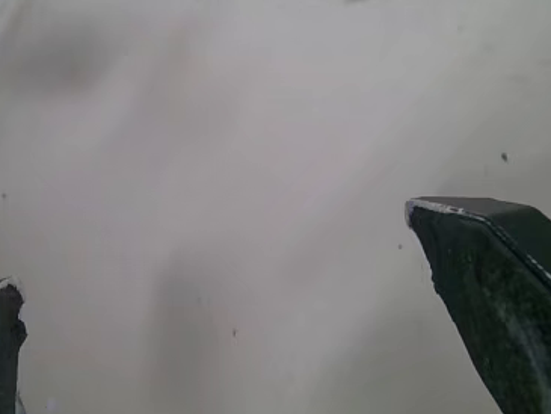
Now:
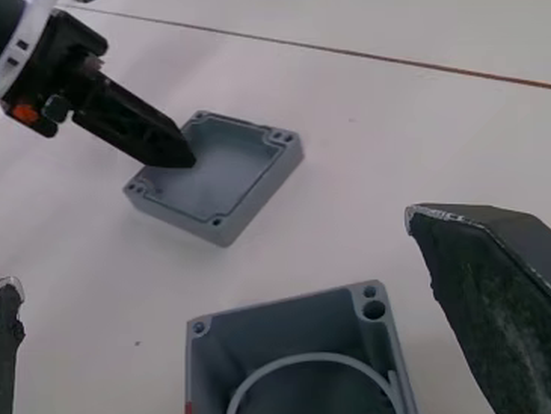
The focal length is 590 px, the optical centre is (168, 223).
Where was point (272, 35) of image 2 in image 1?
out of view
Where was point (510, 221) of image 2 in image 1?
on the gripper
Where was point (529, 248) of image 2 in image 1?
on the gripper
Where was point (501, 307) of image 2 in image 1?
on the gripper
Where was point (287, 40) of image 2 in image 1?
out of view
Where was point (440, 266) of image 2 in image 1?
on the gripper
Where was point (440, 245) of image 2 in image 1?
on the gripper
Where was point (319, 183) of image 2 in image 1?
out of view
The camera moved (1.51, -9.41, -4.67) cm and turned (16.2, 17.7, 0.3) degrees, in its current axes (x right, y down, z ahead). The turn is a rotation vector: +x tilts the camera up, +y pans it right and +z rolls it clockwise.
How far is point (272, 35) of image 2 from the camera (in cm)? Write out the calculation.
Match in image 1: out of view, so can't triangulate
Estimated depth ≈ 40.9 cm
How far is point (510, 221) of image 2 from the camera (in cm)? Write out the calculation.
Match in image 1: it moves with the camera, so can't triangulate
Estimated depth ≈ 7.9 cm
